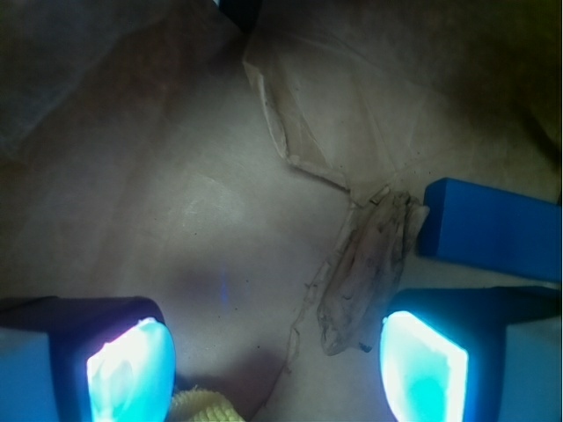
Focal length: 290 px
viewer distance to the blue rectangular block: 0.099 metres.
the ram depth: Not found.
